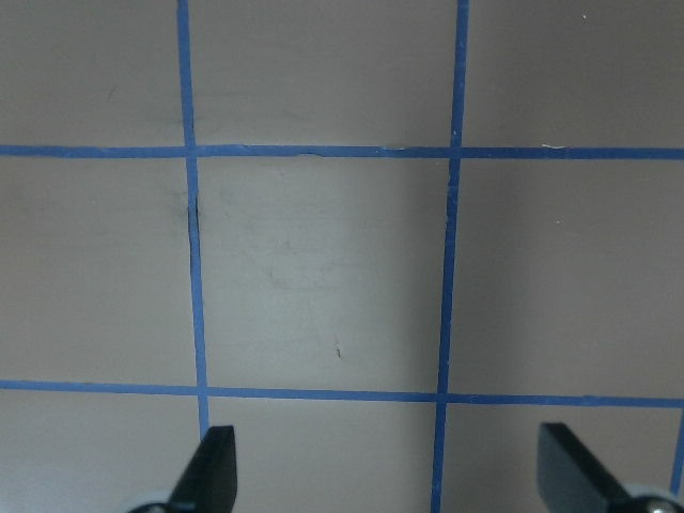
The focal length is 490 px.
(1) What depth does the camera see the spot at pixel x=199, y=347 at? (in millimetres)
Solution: The camera is 490 millimetres from the spot at pixel x=199, y=347.
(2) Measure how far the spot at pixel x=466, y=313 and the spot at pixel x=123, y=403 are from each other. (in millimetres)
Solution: It's about 358 millimetres.
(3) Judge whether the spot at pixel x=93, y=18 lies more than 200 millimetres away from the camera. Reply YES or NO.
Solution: YES
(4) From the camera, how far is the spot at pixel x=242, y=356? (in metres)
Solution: Depth: 0.490 metres.
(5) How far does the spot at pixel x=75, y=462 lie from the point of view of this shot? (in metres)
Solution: It's about 0.522 metres away.
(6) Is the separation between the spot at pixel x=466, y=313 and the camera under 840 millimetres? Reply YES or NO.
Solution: YES
